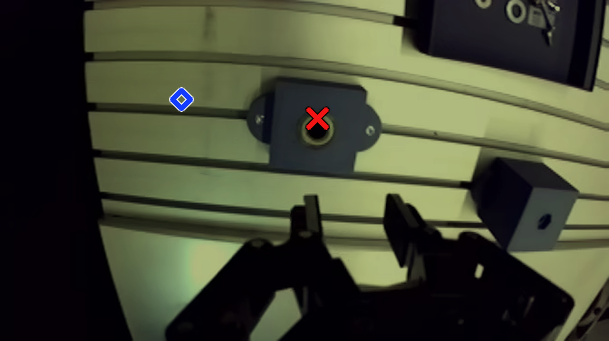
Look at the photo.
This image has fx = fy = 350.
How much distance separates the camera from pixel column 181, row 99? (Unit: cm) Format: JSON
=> {"estimate_cm": 29.6}
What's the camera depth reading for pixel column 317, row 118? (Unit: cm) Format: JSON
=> {"estimate_cm": 27.9}
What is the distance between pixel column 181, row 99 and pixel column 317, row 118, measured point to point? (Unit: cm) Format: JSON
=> {"estimate_cm": 12.3}
